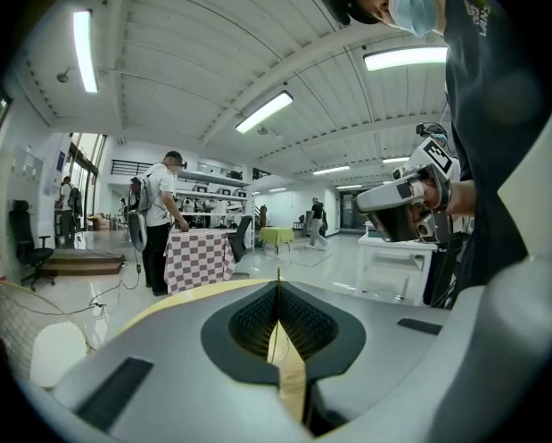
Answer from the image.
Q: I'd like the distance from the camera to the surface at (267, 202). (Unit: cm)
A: 667.4 cm
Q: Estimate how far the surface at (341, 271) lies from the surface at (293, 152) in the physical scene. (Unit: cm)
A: 337.1 cm
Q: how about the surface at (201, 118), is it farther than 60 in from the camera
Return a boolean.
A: true
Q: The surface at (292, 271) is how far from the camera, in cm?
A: 263.5 cm
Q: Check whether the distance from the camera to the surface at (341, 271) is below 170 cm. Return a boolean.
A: false
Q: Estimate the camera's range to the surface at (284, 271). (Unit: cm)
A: 267.6 cm
